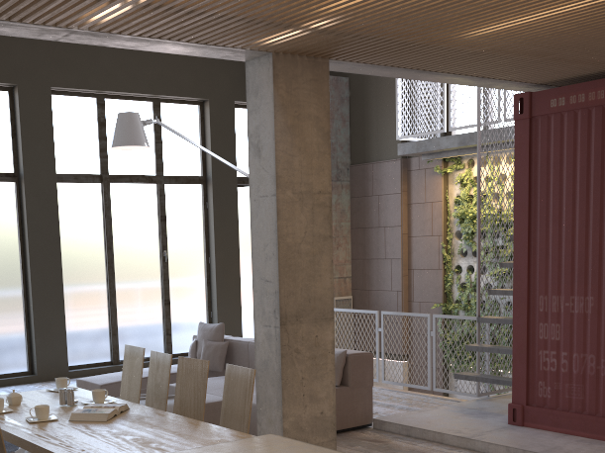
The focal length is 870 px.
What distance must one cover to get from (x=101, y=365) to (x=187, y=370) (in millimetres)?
8032

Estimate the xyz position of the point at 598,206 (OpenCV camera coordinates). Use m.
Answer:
(2.53, -0.15, 7.76)

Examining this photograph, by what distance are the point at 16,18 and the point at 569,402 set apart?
18.6 feet

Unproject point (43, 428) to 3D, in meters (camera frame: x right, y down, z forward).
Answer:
(-1.53, 1.18, 4.93)

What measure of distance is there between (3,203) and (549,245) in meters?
7.85

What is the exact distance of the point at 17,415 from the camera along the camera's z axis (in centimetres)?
535

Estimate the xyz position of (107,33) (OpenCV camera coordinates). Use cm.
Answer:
(-122, -119, 560)

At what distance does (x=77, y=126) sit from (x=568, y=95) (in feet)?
25.4

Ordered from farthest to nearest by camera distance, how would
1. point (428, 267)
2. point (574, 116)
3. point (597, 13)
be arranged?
1. point (428, 267)
2. point (574, 116)
3. point (597, 13)

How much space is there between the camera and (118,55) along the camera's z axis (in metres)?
13.5

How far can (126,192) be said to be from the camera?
13.7 m

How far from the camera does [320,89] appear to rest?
6.67 m

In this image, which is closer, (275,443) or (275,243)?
(275,443)

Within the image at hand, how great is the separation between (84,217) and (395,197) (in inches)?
189

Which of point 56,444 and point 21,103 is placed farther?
point 21,103

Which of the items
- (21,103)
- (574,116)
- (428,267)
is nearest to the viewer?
(574,116)

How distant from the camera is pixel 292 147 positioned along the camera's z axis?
21.3 feet

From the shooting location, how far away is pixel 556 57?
280 inches

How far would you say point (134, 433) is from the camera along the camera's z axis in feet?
15.6

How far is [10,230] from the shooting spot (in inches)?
492

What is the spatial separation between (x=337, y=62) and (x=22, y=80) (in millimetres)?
7113

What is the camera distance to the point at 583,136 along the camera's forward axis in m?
7.90

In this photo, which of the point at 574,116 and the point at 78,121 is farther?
the point at 78,121
